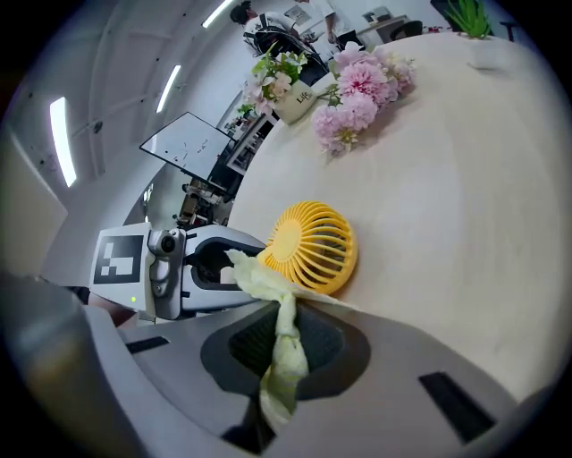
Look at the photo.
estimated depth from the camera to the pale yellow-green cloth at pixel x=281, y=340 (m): 0.089
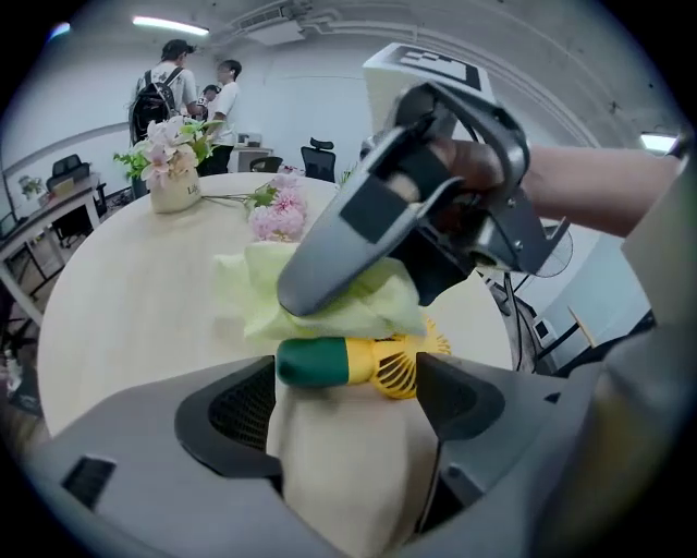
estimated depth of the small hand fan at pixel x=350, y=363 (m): 0.098
